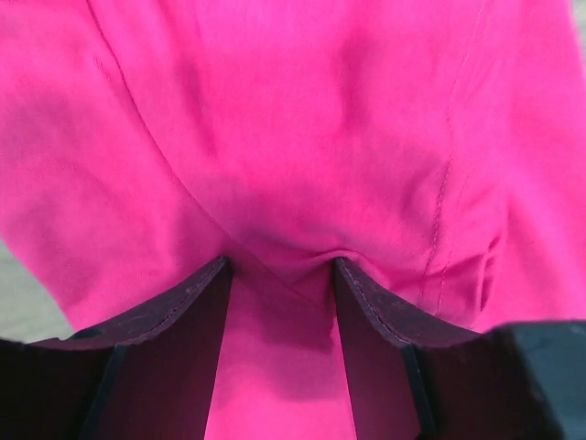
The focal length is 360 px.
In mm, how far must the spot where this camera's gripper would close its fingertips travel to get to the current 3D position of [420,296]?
61

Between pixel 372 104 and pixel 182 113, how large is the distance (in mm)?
74

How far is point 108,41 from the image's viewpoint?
4.91 inches

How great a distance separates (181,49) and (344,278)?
4.02 inches

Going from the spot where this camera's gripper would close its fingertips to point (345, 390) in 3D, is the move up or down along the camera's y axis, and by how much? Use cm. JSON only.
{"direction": "down", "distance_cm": 5.9}

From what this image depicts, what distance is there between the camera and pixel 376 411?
7.5 centimetres

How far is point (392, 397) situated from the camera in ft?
0.209

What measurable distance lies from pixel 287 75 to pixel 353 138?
0.116 ft

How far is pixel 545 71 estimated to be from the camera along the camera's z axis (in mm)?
141

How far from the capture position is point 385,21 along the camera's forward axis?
0.426 ft

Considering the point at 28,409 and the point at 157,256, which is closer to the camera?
the point at 28,409

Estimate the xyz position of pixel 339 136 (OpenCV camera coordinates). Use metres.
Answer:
(0.017, -0.035, 0.143)

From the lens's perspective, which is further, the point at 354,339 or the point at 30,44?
the point at 30,44

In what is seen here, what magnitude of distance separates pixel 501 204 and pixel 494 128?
0.032 meters

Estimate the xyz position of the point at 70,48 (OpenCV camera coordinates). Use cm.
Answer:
(-8.1, -6.3, 12.7)

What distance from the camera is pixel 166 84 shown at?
13.7cm

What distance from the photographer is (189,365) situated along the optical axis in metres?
0.094

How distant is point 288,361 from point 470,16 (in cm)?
15.7

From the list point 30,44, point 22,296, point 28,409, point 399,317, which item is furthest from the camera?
point 22,296

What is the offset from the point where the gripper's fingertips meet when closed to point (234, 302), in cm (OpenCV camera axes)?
(-2.1, 1.8, 0.8)

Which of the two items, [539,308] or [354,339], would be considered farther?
[539,308]

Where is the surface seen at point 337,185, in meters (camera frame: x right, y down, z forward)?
(0.017, -0.016, 0.145)

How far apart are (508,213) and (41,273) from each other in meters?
0.202

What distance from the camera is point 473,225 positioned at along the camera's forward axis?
148mm

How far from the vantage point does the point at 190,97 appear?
0.457ft

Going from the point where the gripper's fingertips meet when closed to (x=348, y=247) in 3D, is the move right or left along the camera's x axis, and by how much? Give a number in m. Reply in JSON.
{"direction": "right", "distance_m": 0.028}

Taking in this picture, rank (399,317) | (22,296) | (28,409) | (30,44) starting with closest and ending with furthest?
1. (28,409)
2. (399,317)
3. (30,44)
4. (22,296)
